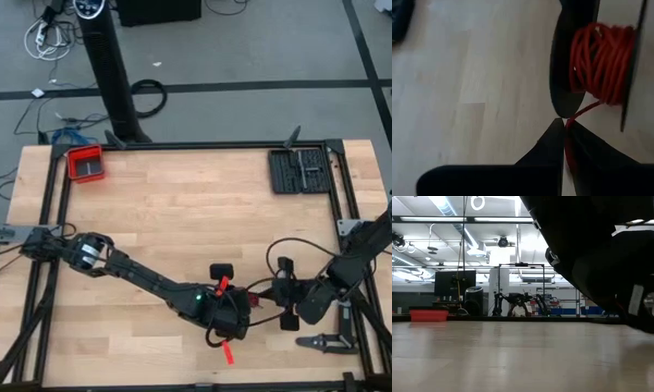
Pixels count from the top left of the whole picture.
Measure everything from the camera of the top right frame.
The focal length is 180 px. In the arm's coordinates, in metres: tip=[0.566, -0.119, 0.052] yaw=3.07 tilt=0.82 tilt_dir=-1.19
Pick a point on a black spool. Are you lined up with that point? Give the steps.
Black spool: pixel (566, 61)
Spot straight below the gripper: (582, 136)
Offset right in the picture ≈ 0.011 m, ignoring height (the point only appears left of the landing spot because of the viewpoint)
Offset up in the picture ≈ 0.030 m
Picture right, in the arm's axes = (cos(yaw), sin(yaw)) = (cos(3.07), sin(3.07)) = (-0.997, 0.072)
Picture up, in the arm's axes = (-sin(yaw), cos(yaw)) = (-0.072, -0.997)
Move = offset right × picture right + offset up × picture up = 0.011 × (-0.997, 0.072) + 0.030 × (-0.072, -0.997) = (-0.013, -0.029) m
New position = tip + move = (0.566, -0.119) + (-0.013, -0.029) = (0.553, -0.148) m
Length of the move = √((-0.013)² + (-0.029)²) = 0.032 m
Lined up (within 0.02 m)? 0.032 ≥ 0.02, so no
